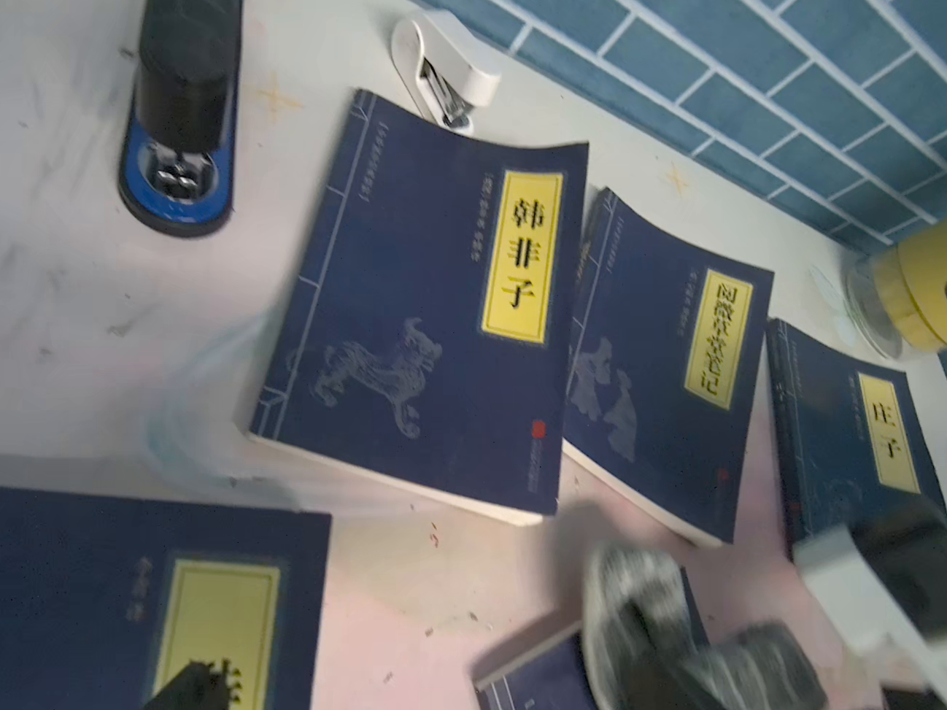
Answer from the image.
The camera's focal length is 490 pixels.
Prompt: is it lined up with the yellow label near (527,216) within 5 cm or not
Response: no

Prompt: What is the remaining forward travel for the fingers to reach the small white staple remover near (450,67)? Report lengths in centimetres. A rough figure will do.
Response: Estimated 24 cm.

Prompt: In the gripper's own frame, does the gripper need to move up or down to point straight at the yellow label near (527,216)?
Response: Move up.

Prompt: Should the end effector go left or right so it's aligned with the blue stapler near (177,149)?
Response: Left.

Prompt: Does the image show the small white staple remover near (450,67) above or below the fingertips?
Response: The small white staple remover near (450,67) appears above the fingertips in the image.

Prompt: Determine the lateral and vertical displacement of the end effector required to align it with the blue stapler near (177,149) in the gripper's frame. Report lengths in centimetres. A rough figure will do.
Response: Move the gripper 8 cm to the left and 8 cm up.

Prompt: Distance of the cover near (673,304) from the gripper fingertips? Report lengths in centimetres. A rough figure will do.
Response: I'd put it at 29 cm.

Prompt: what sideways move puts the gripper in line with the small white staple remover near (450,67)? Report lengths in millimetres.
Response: 12 mm to the right, more or less.

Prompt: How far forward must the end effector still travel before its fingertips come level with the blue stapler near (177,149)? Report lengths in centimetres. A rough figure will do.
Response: Approx. 12 cm.

